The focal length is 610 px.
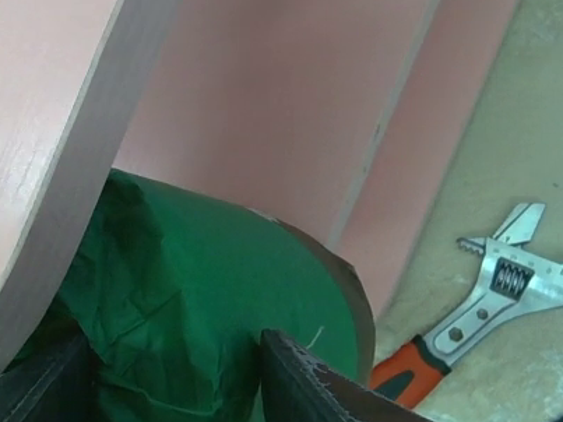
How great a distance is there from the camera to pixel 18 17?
0.349 feet

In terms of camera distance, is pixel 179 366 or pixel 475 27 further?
pixel 475 27

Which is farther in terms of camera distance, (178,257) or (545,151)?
(545,151)

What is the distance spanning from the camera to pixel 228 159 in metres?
0.273

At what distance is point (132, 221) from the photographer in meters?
0.127

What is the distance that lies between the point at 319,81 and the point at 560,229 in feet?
0.718

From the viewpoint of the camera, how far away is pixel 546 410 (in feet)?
1.298

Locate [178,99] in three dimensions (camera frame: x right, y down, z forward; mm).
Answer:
(-50, -54, 288)

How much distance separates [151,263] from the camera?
12.5cm

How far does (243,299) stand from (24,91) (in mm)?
70

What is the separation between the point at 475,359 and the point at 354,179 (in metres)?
0.212

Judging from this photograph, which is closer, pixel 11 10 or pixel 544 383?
pixel 11 10

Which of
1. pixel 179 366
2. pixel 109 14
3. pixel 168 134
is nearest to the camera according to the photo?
pixel 109 14

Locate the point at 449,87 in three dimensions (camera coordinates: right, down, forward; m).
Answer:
(0.108, -0.082, 0.417)

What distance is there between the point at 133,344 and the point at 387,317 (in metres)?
0.330

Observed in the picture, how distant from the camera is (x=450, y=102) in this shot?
0.416m

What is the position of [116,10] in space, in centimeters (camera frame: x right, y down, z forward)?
(-2.8, -3.4, 9.9)

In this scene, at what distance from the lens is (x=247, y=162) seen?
270mm

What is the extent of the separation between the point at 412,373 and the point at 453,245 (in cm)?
8.8

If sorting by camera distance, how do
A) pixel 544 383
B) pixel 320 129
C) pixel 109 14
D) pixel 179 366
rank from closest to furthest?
pixel 109 14, pixel 179 366, pixel 320 129, pixel 544 383

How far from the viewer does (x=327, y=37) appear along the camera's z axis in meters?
0.266

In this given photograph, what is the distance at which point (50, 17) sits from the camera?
0.339 ft

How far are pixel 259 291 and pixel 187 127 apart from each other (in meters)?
0.148
